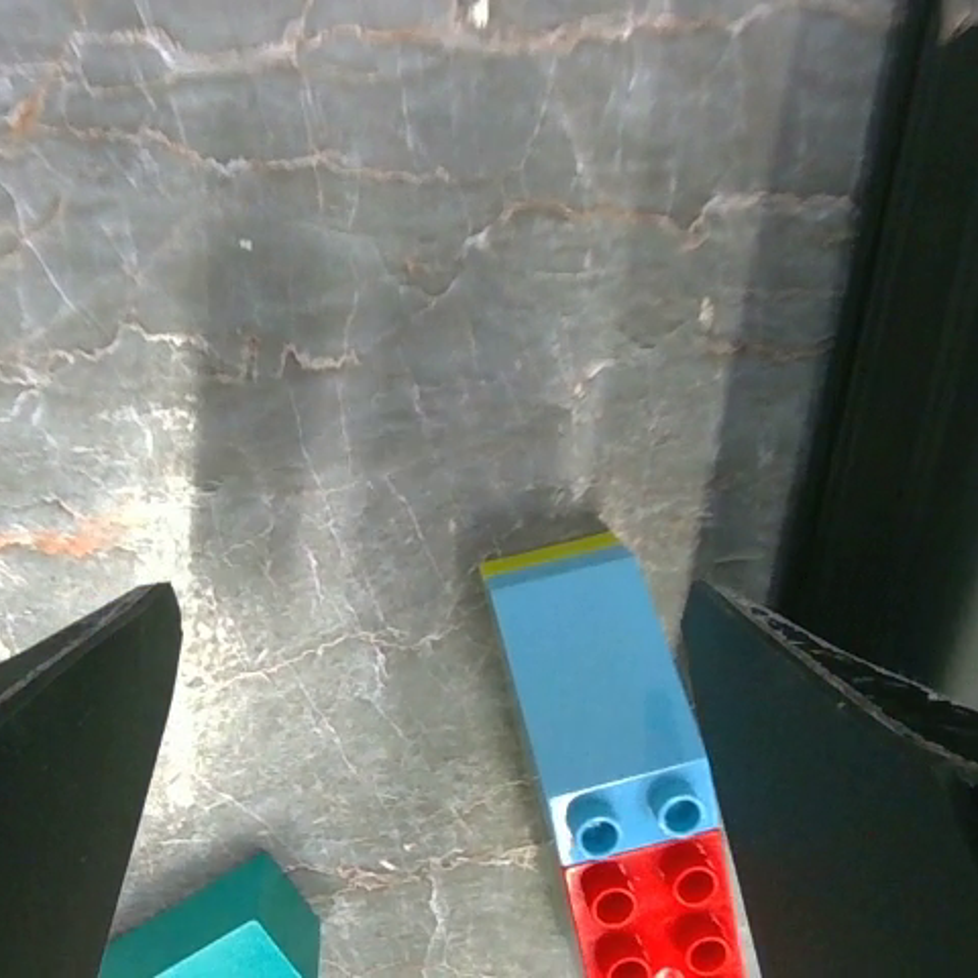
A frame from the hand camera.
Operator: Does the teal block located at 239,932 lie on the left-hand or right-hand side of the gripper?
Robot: left
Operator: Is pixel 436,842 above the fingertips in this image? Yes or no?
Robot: No.
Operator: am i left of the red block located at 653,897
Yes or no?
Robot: Yes.
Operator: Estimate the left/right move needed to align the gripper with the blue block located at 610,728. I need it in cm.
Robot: 3.4 right
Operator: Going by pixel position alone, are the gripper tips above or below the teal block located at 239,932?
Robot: Above.
